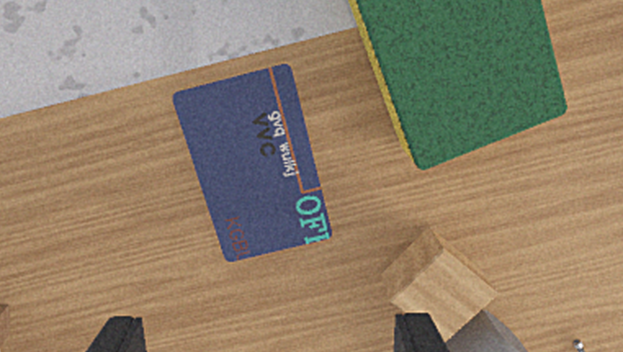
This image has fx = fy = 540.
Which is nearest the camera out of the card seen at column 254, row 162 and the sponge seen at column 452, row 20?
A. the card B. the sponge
B
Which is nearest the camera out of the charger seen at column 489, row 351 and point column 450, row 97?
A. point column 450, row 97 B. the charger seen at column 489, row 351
A
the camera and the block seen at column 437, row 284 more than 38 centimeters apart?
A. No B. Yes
A
